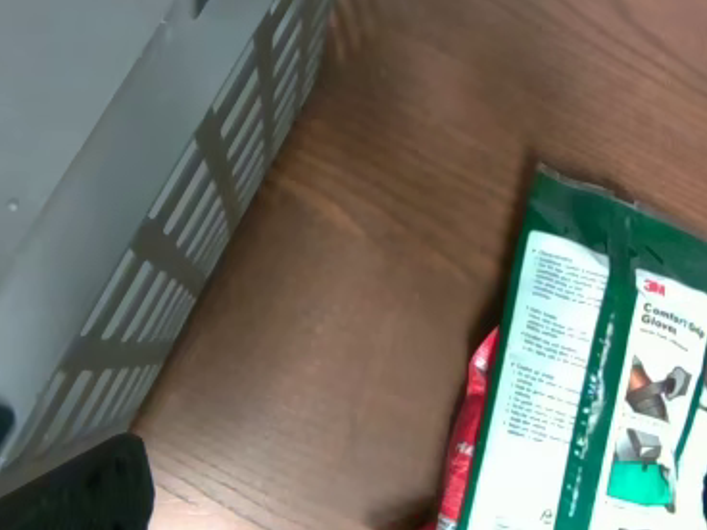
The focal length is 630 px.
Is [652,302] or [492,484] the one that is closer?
[492,484]

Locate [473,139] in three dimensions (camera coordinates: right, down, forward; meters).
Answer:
(0.081, -0.084, 0.408)

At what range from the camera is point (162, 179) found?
183mm

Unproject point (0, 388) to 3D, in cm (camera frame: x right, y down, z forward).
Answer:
(-9.0, 3.2, 17.2)

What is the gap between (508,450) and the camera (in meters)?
0.326

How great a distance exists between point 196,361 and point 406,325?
4.93 inches

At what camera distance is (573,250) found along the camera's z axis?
35.5 centimetres

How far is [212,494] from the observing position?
14.37 inches

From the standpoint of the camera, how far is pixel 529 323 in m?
0.344

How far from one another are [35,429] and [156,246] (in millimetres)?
62

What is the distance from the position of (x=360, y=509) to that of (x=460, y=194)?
20.2 cm

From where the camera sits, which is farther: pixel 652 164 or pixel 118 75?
pixel 652 164

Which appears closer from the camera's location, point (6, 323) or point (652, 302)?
point (6, 323)

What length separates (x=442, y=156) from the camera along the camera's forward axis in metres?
0.405

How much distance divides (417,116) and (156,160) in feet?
0.838

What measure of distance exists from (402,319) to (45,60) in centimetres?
25.7

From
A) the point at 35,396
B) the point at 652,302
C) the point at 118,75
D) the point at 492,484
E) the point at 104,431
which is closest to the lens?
the point at 35,396

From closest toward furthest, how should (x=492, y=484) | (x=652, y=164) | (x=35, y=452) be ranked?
(x=35, y=452) < (x=492, y=484) < (x=652, y=164)

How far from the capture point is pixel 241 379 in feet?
1.236

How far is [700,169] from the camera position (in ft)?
1.348

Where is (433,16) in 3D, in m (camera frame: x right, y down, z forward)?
(0.056, -0.172, 0.422)

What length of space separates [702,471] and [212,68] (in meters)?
0.344

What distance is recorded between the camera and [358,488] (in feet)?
1.207
